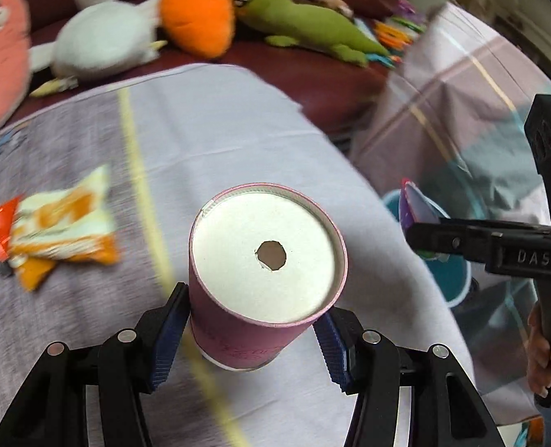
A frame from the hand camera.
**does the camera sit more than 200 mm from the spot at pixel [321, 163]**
yes

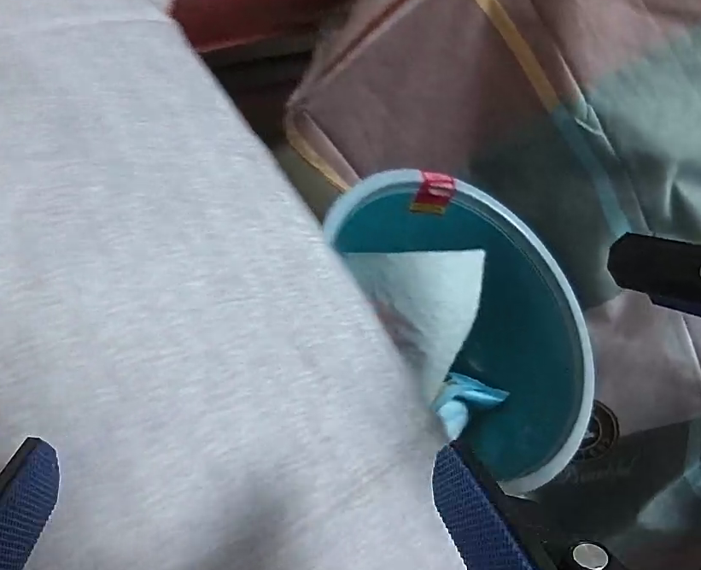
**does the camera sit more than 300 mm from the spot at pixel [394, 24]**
yes

